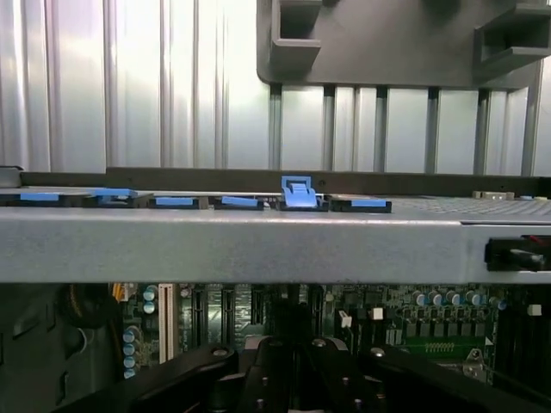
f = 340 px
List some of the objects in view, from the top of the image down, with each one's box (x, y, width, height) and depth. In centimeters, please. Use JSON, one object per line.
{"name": "gray plastic bracket", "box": [269, 0, 53, 74], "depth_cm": 20.9}
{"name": "gray plastic bracket", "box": [474, 4, 77, 79], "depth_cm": 23.0}
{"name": "blue plastic latch", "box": [282, 176, 36, 32], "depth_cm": 12.0}
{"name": "blue plastic latch", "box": [20, 193, 39, 8], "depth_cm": 10.2}
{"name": "blue plastic latch", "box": [155, 197, 39, 9], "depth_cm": 10.6}
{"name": "blue plastic latch", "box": [350, 199, 37, 8], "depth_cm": 10.8}
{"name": "green motherboard", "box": [121, 284, 385, 93], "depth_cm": 24.8}

